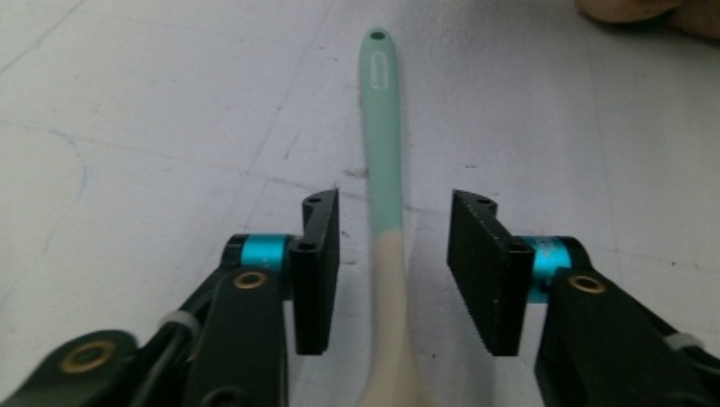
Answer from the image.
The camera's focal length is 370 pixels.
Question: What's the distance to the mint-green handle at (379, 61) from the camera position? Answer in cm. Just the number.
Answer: 15.6

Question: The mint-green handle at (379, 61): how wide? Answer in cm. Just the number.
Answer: 1.3

